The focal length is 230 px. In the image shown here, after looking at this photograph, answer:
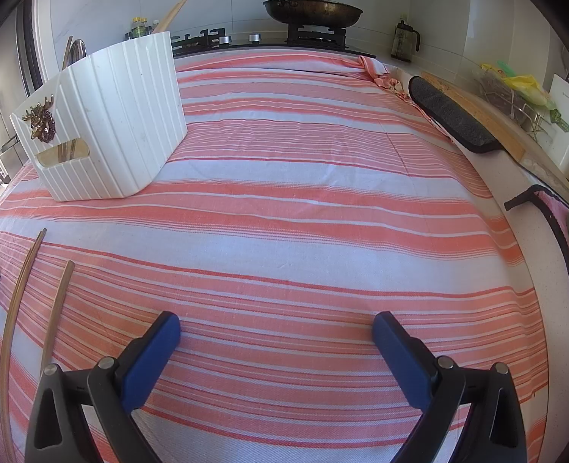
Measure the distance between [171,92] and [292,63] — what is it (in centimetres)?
35.1

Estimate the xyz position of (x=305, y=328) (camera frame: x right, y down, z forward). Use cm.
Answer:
(1.1, 4.7, 10.6)

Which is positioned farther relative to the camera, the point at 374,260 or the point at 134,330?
the point at 374,260

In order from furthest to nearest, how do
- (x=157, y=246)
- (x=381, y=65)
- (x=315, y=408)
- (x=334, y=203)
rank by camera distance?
(x=381, y=65), (x=334, y=203), (x=157, y=246), (x=315, y=408)

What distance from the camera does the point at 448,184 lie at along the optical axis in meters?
0.172

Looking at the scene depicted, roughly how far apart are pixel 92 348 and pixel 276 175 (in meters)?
0.175

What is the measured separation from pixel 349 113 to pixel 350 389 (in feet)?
0.965

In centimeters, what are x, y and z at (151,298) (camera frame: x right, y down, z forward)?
(-7.4, 3.7, 11.1)

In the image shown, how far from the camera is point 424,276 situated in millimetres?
123

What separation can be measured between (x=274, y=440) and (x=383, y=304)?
87 millimetres

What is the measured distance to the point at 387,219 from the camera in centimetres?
15.0

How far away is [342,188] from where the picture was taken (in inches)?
6.62

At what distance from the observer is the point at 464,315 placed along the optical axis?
10.5cm

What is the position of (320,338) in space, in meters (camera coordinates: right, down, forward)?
(0.017, 0.051, 0.102)

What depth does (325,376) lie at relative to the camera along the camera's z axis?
9.0 centimetres

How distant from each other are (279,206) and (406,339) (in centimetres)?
11.1

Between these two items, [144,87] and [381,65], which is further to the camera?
[381,65]

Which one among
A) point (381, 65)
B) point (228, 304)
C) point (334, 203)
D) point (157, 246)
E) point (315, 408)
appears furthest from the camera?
point (381, 65)

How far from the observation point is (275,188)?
0.166 m

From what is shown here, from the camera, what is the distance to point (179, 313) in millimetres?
107

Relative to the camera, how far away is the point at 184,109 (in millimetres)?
281

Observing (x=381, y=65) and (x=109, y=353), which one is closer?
(x=109, y=353)
